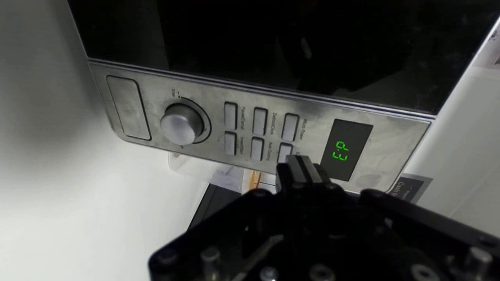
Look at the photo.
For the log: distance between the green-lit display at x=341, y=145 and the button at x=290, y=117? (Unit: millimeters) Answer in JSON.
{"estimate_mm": 41}
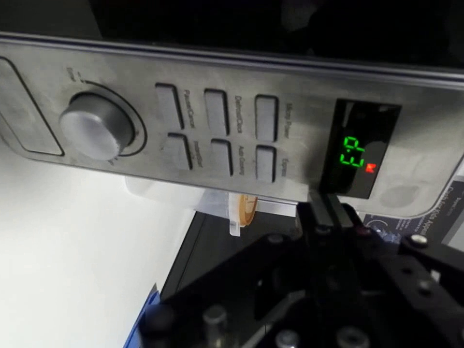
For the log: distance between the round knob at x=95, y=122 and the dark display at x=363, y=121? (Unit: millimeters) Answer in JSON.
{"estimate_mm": 116}
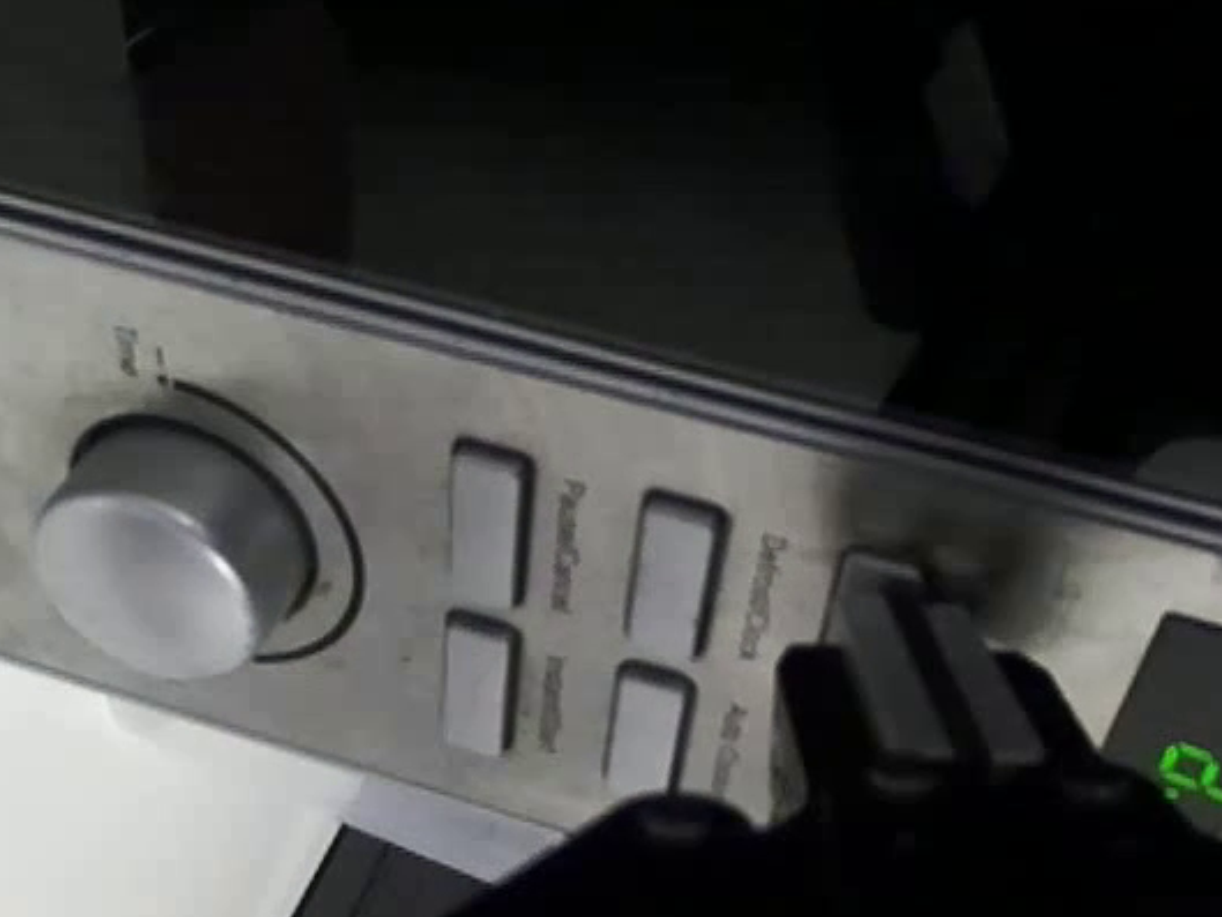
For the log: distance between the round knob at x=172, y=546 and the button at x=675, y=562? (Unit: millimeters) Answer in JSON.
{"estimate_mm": 57}
